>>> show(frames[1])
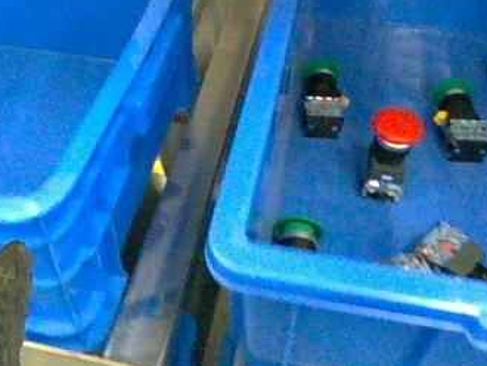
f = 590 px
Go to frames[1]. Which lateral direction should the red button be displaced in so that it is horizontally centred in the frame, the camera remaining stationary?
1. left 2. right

1

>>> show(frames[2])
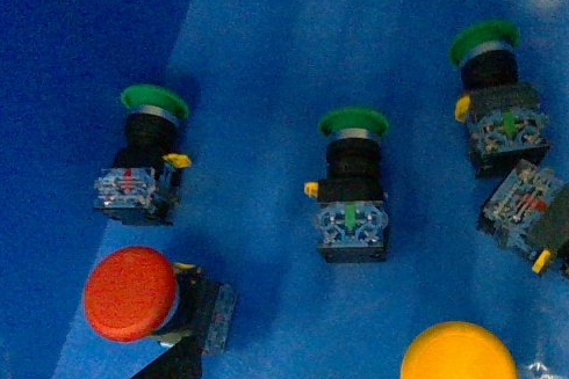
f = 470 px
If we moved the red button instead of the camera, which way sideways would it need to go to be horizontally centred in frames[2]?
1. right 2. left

1

